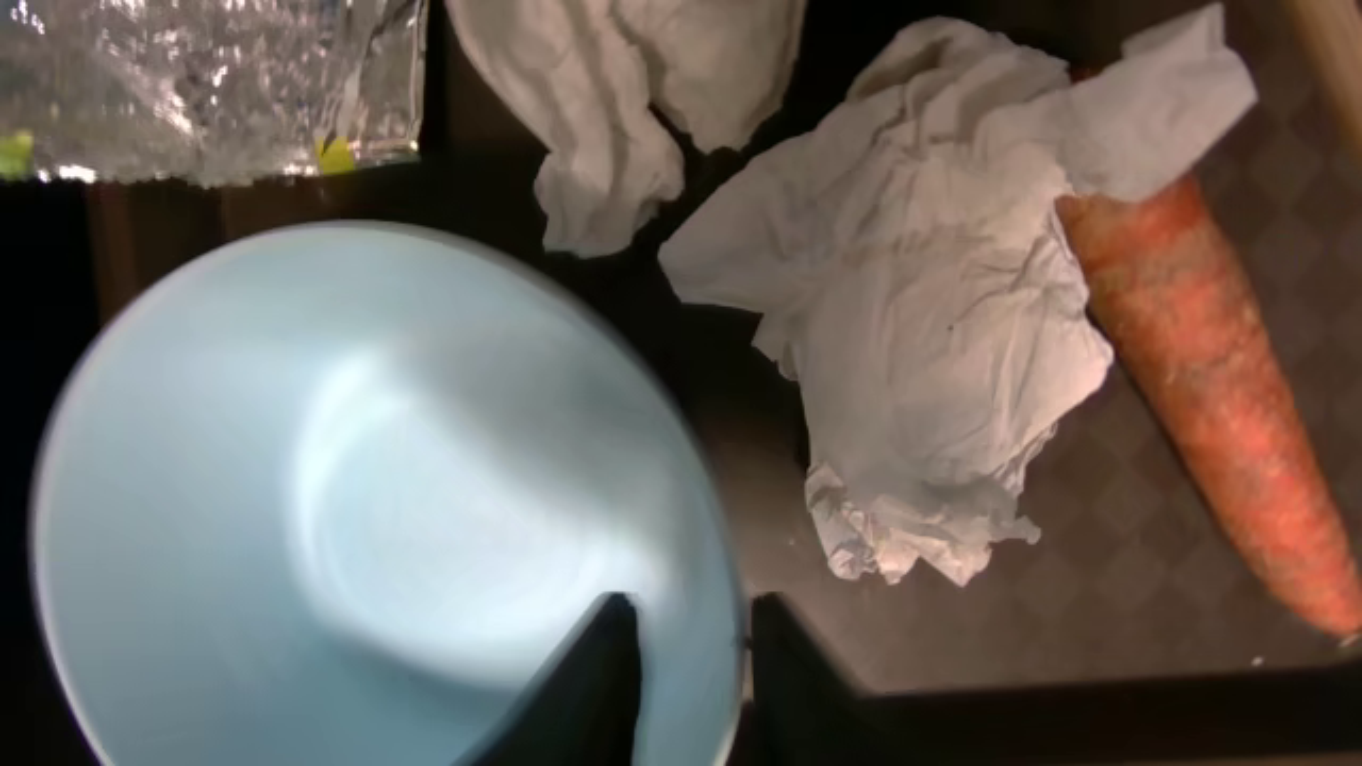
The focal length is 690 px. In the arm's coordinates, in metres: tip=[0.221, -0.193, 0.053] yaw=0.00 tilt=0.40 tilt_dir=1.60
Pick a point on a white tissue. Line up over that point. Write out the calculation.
White tissue: at (882, 235)
Going straight down, the gripper lands at: (684, 518)
Gap right in the image ≈ 0.033 m
Gap up in the image ≈ 0.058 m
Image right, in the arm's axes = (cos(yaw), sin(yaw)) = (cos(0.00), sin(0.00)) = (1.000, 0.000)
Image up, in the arm's axes = (-sin(yaw), cos(yaw)) = (0.000, 1.000)
Move = gap right × image right + gap up × image up = 0.033 × (1.000, 0.000) + 0.058 × (0.000, 1.000) = (0.033, 0.058) m
New position = tip + move = (0.221, -0.193) + (0.033, 0.058) = (0.254, -0.135) m
Distance to move = √(0.033² + 0.058²) = 0.067 m
Already lined up (within 0.02 m)? 0.067 ≥ 0.02, so no
